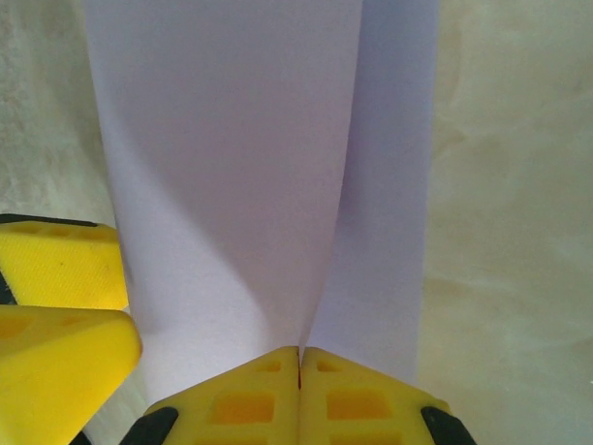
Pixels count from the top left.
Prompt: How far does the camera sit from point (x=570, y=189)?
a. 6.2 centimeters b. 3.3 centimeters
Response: a

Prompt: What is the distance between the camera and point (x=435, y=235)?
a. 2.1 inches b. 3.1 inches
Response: b

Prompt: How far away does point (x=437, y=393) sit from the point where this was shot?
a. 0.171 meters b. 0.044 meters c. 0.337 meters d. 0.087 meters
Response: d

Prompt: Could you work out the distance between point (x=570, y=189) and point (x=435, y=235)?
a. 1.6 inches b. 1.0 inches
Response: b

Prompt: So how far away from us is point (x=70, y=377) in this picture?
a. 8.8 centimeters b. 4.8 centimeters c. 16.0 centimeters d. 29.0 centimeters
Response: a

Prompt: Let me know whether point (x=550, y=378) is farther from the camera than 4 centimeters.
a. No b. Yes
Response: b

